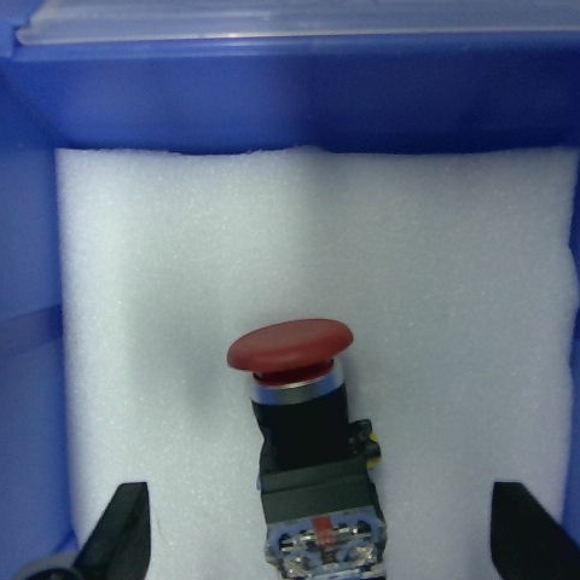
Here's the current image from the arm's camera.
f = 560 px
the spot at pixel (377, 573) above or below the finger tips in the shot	below
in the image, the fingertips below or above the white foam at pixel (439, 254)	below
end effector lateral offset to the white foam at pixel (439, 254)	3.9 cm to the right
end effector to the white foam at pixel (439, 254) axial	3.3 cm
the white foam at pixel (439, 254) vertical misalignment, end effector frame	6.7 cm up
